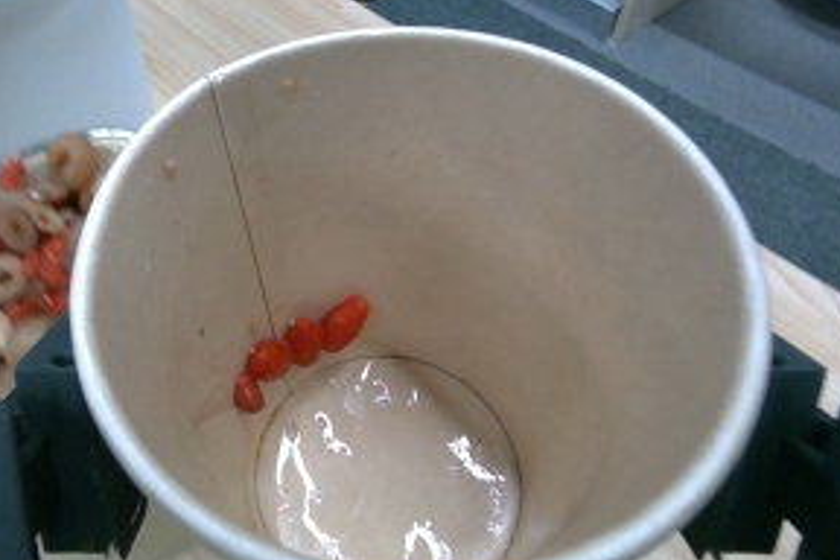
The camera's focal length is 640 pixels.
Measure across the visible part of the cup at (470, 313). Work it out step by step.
Actual span ≈ 7.3 cm
Edges: (74, 313), (765, 313)
Span in pixels = 765 − 74 = 691 px
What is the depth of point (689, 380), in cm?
7.4
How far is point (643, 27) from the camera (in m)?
1.538
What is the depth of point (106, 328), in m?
0.071
